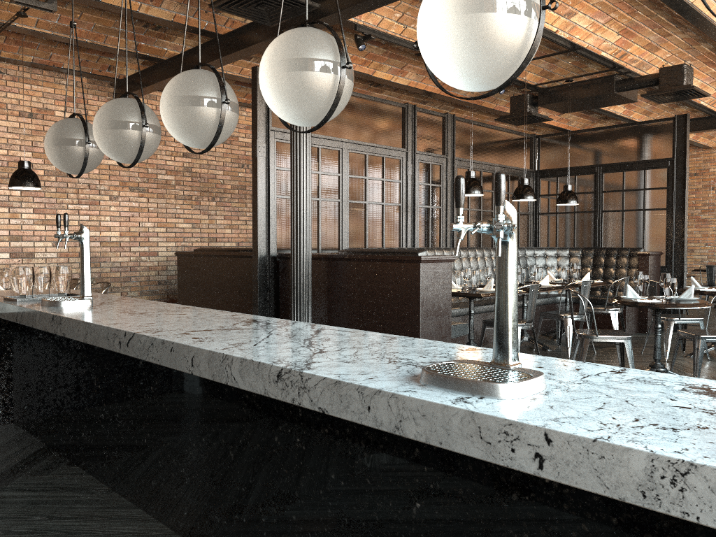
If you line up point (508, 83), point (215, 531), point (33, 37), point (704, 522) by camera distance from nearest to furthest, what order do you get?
point (704, 522) → point (508, 83) → point (215, 531) → point (33, 37)

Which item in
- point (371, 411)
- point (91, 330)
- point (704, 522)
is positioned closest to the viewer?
point (704, 522)

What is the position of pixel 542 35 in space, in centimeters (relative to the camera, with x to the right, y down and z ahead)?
(195, -245, 652)

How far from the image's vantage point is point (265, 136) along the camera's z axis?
6.54m

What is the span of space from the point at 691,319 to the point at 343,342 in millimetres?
5768

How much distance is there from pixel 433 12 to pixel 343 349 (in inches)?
42.3

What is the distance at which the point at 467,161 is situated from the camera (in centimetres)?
904

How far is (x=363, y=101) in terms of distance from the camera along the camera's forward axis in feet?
24.8

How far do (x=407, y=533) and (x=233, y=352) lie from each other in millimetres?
771

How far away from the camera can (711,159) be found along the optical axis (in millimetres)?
14398

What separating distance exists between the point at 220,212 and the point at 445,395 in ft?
29.5

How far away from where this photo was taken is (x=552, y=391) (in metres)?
1.49

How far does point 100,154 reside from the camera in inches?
148

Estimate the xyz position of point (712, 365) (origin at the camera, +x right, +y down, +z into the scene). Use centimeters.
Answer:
(368, 100, 643)

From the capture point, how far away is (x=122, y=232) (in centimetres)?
890

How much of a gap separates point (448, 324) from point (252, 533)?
344 cm

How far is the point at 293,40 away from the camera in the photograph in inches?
81.5

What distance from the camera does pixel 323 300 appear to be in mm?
6061

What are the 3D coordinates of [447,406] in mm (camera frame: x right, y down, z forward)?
(197, 305, 1368)

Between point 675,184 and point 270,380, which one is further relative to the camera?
point 675,184

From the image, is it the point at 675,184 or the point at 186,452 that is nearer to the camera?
the point at 186,452

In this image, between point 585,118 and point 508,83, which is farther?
point 585,118

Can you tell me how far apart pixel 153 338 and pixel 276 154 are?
14.9 ft
